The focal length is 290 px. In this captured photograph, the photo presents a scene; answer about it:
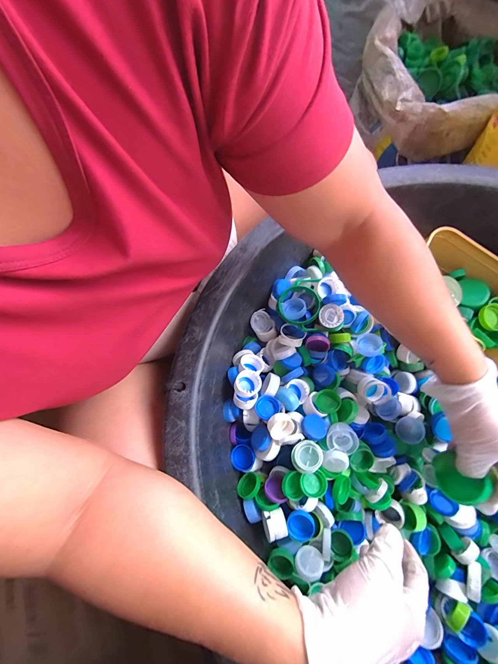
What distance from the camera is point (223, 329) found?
34.4 cm

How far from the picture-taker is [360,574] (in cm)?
22.4

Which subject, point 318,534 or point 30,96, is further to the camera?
point 318,534

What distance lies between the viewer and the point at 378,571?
0.225m

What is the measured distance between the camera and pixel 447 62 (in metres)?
0.560

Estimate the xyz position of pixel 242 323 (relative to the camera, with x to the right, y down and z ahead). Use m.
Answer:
(-0.009, -0.012, 0.396)

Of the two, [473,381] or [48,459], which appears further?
[473,381]

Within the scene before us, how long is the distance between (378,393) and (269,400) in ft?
0.489

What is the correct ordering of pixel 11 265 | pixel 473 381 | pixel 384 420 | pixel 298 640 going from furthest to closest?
pixel 384 420 → pixel 473 381 → pixel 298 640 → pixel 11 265

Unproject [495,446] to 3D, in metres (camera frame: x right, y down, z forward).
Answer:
(0.236, 0.109, 0.274)

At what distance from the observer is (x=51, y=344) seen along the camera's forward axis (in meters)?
0.197

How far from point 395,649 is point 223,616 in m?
0.124

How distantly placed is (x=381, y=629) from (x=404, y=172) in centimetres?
46.5

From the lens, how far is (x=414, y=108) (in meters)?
0.496

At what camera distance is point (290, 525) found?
33.7 centimetres

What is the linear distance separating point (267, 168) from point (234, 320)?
7.98 inches

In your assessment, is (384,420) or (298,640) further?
(384,420)

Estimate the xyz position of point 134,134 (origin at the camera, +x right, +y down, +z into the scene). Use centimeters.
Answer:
(-5.9, -10.2, 14.8)

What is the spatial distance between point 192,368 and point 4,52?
24.6 centimetres

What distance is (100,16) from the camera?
0.114 m

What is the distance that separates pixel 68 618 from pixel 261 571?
0.693m

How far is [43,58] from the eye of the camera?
0.112m

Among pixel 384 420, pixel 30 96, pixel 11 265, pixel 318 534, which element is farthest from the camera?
pixel 384 420
